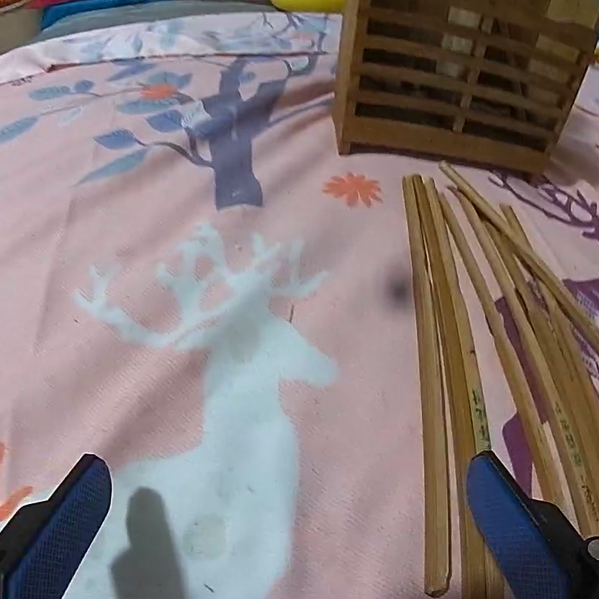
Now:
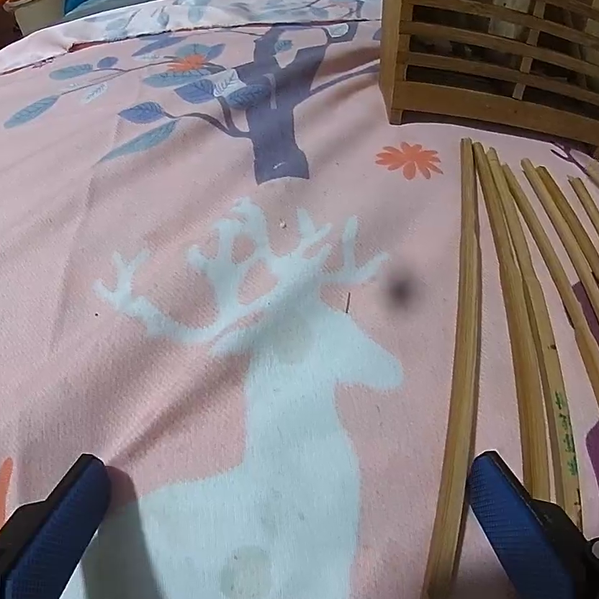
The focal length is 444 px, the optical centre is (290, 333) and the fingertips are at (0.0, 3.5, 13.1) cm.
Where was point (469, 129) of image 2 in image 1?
[411, 160]
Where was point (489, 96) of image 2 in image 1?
[431, 129]
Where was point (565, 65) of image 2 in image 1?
[504, 101]
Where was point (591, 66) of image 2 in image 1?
[530, 101]
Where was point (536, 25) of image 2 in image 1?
[477, 65]
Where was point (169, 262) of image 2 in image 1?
[139, 277]
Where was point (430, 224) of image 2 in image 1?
[367, 246]
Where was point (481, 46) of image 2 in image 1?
[426, 84]
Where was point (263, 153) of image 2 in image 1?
[223, 181]
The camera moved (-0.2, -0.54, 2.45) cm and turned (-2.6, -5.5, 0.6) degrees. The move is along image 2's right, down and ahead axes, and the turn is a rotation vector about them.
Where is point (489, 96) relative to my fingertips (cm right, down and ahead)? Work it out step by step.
Same point in image 1: (431, 129)
Lens distortion: too large to triangulate
Estimated depth ≈ 19.2 cm
Right of the camera ≈ 10.4 cm
Down from the camera ≈ -12.5 cm
From the fingertips = (right, down, depth) - fingertips = (10.4, -12.5, 19.2) - (0.0, 3.5, 13.1) = (10.4, -16.0, 6.1) cm
If I closed now, would that point be between the fingertips? no
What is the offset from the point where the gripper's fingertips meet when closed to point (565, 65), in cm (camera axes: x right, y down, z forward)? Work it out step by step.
Same point in image 1: (504, 101)
Lens distortion: too large to triangulate
Estimated depth ≈ 16.7 cm
Right of the camera ≈ 14.4 cm
Down from the camera ≈ -14.0 cm
From the fingertips = (right, down, depth) - fingertips = (14.4, -14.0, 16.7) - (0.0, 3.5, 13.1) = (14.4, -17.5, 3.6) cm
If I closed now, would that point be between the fingertips? no
